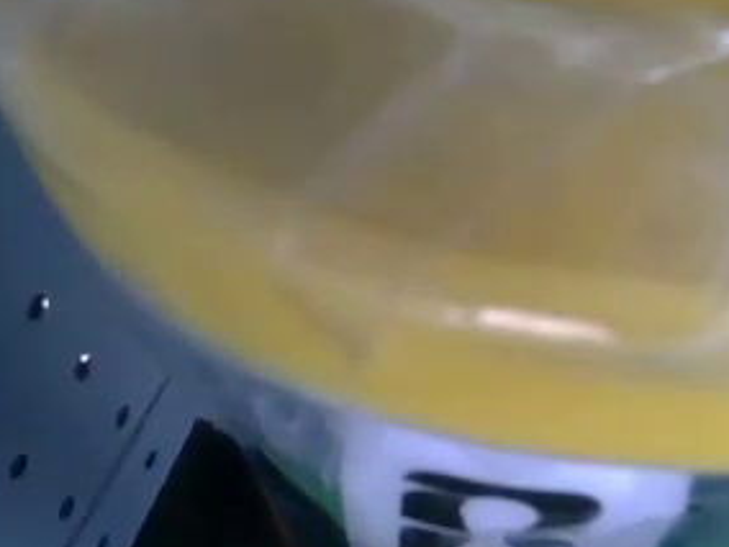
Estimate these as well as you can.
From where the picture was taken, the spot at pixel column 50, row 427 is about 18.1 centimetres away.
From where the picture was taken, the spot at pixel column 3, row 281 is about 15.7 centimetres away.
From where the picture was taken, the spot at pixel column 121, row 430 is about 20.7 centimetres away.
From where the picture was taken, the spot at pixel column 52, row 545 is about 19.3 centimetres away.
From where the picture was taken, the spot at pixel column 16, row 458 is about 17.6 centimetres away.
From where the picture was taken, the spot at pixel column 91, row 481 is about 20.1 centimetres away.
